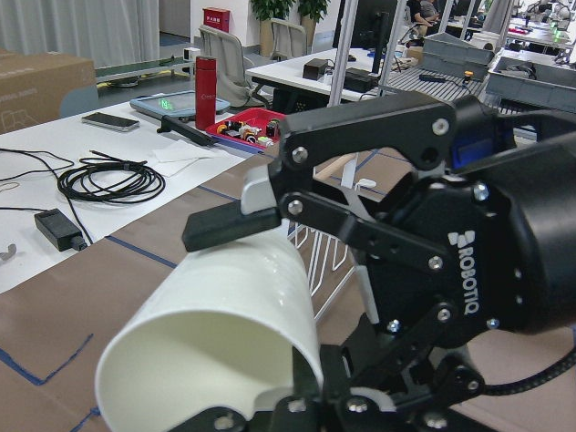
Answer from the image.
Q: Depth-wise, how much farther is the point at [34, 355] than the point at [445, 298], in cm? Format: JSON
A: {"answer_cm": 32.0}
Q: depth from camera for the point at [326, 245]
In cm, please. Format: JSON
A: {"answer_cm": 75.1}
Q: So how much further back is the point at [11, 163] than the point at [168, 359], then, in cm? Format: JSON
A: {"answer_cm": 85.4}
